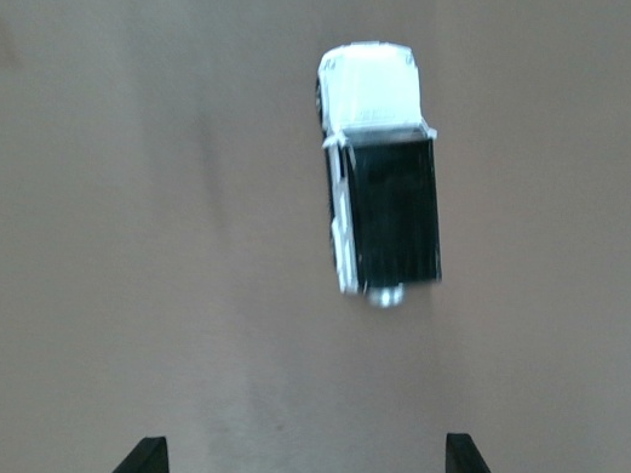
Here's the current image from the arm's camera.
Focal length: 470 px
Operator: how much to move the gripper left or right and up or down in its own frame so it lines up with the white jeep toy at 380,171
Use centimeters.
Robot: right 2.9 cm, up 10.1 cm
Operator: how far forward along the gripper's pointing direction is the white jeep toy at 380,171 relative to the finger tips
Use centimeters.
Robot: ~5.9 cm
